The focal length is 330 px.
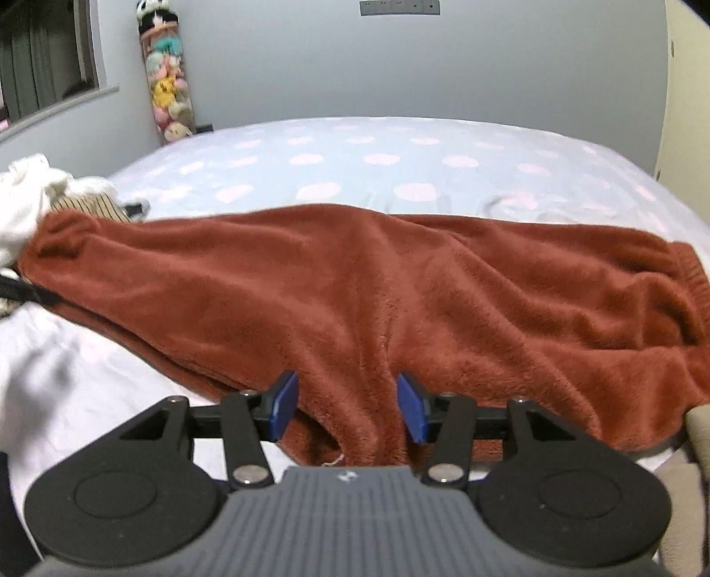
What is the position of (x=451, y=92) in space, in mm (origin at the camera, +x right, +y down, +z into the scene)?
(479, -1022, 1342)

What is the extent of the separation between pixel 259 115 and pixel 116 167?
92.4 centimetres

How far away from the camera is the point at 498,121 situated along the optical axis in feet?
4.471

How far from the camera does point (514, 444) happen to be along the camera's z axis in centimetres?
6.8

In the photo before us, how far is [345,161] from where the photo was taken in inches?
22.26

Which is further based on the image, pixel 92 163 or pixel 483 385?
pixel 92 163

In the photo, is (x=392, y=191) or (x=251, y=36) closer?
(x=392, y=191)

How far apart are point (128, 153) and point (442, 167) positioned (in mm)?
1950

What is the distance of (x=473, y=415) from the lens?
8.1 cm

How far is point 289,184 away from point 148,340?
0.337m

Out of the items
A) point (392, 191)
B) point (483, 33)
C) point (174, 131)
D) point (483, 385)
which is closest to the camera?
point (483, 385)

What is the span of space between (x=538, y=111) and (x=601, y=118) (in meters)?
0.383

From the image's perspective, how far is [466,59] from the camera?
120.8cm

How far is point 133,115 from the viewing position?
1495mm

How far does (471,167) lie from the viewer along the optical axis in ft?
1.744

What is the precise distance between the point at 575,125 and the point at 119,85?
2.647 metres

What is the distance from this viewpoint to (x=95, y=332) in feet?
0.830

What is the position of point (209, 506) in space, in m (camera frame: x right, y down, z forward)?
(-0.026, 0.037, 0.047)

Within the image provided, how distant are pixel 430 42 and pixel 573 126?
2.737 feet

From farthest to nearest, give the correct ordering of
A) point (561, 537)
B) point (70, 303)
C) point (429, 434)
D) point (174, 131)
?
point (174, 131) > point (70, 303) > point (429, 434) > point (561, 537)

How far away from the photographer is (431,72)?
4.265ft

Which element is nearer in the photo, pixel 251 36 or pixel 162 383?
pixel 162 383

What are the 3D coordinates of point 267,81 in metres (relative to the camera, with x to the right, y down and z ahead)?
(-0.479, -1.221, 1.506)
